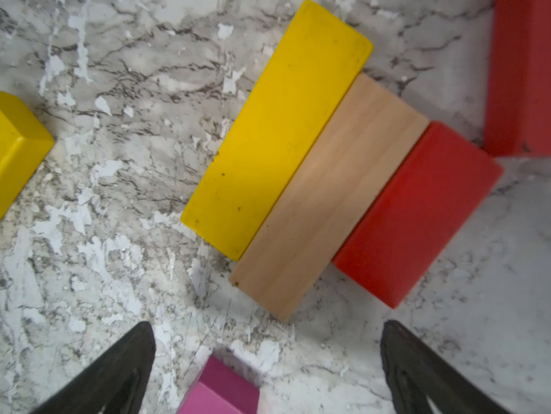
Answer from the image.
For the TCP to aim directly at the magenta cube at (x=220, y=388), the required in-plane correction is 19 mm to the left and 29 mm down.
To be level with the spare bars at (x=326, y=198), the gripper must still advance 18 mm.
The TCP, moving up or down in the tool frame to center on the spare bars at (x=326, y=198), needs to go 50 mm up.
Lining my fingers up with the spare bars at (x=326, y=198) takes a sideways move of 24 mm to the right.
